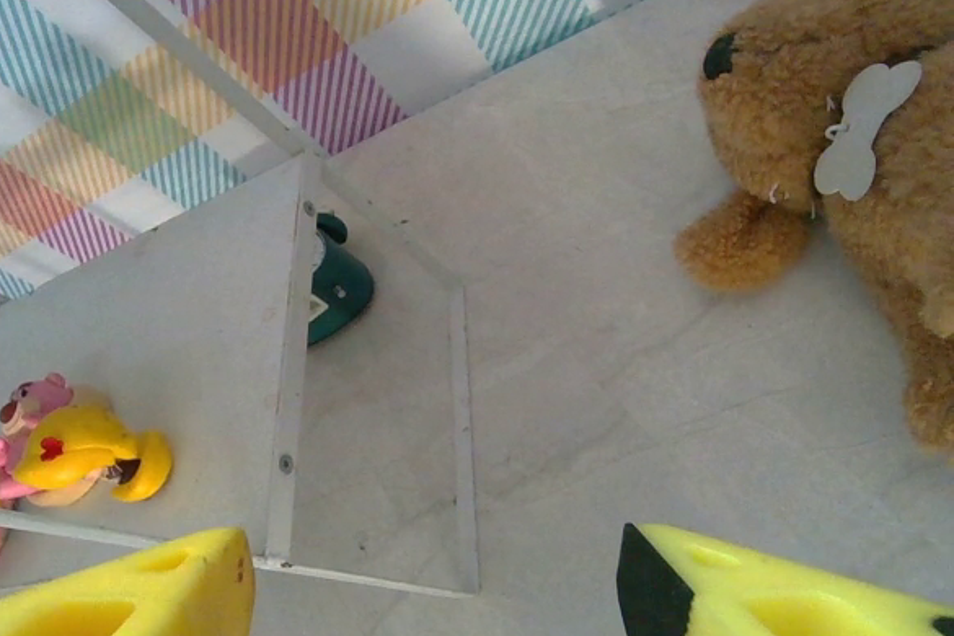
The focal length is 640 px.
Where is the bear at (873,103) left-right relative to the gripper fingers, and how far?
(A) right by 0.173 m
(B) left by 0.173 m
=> (A) right by 0.173 m
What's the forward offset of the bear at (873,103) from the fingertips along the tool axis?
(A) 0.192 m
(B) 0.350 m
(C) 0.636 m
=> (A) 0.192 m
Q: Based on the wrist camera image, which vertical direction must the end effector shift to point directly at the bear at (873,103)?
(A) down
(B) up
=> (B) up
